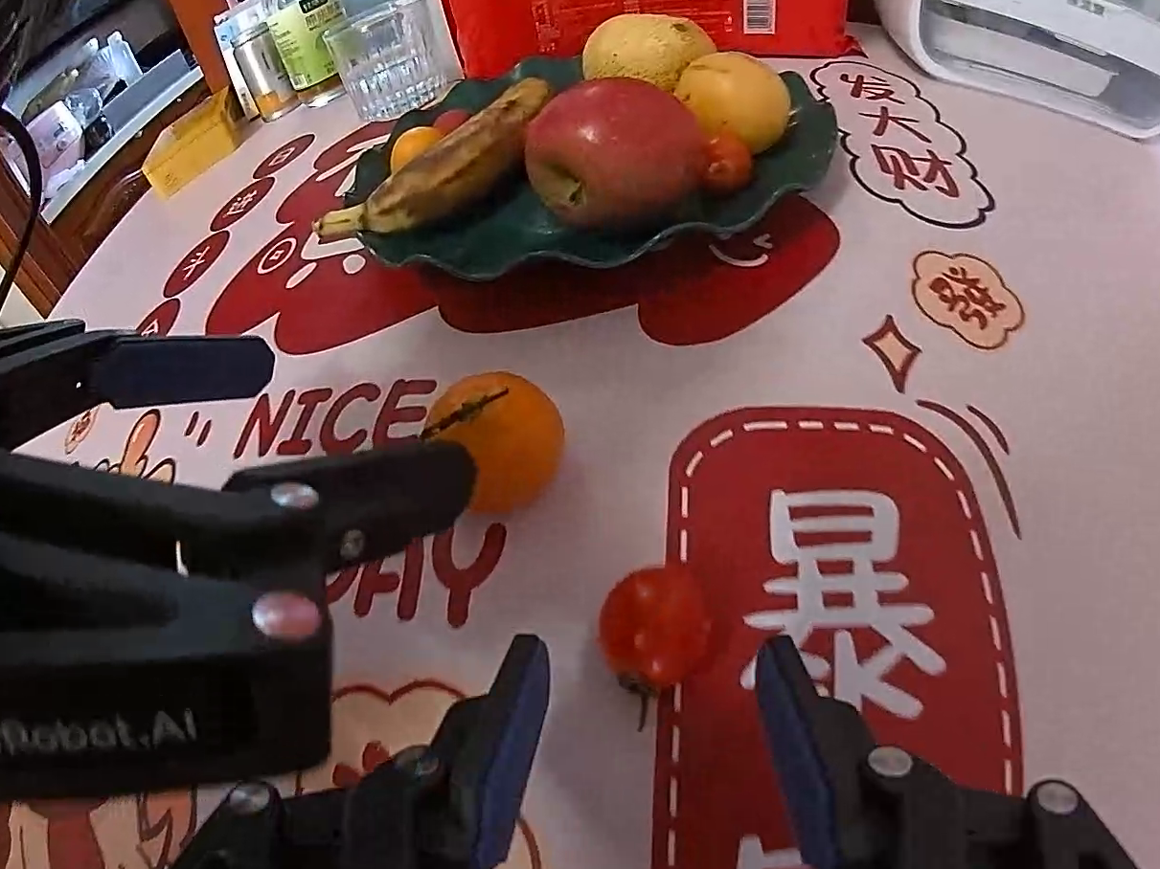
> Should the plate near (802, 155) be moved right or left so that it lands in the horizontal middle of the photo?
left
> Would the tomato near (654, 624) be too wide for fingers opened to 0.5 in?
yes
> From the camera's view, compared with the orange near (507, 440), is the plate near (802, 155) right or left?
right
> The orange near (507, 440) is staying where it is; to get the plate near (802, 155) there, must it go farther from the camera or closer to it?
closer
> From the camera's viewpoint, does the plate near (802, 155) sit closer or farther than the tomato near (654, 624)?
farther
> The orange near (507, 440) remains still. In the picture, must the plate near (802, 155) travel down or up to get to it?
down
